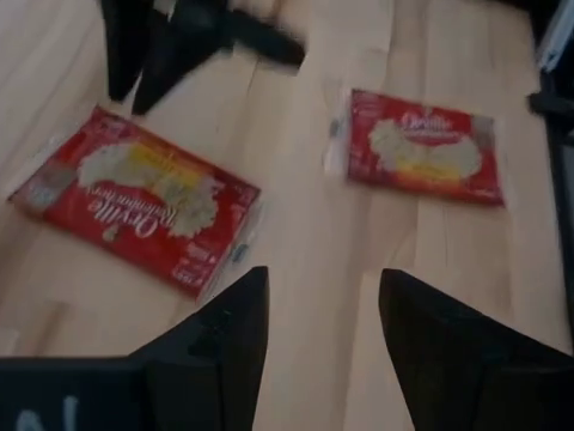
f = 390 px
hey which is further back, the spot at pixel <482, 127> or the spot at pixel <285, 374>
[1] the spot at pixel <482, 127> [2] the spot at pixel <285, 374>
1
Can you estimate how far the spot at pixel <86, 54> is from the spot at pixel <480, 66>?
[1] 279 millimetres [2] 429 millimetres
2
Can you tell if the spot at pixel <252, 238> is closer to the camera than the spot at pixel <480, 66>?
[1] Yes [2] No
1
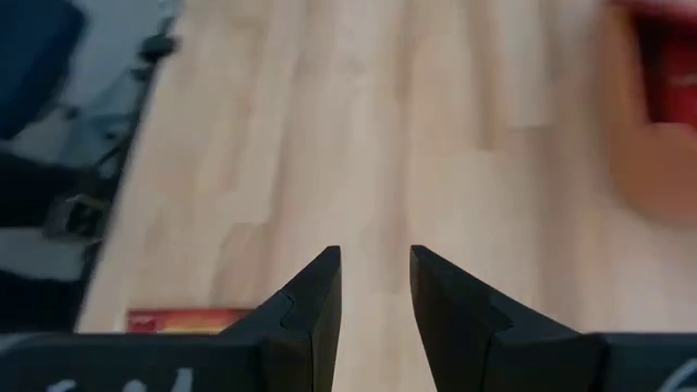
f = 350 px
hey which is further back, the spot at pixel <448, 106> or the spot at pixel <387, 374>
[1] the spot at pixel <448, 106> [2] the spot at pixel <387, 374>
1
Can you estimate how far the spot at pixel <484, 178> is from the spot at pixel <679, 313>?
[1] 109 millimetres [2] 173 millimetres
2
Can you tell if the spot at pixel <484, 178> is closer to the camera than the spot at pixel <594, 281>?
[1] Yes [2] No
2
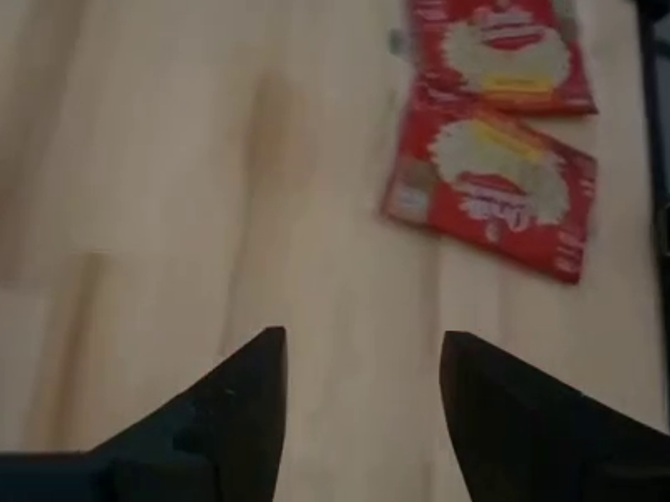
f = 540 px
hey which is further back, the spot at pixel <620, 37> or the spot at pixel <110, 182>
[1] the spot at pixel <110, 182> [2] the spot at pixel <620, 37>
2
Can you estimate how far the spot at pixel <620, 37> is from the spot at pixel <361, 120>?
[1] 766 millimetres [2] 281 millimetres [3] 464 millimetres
2
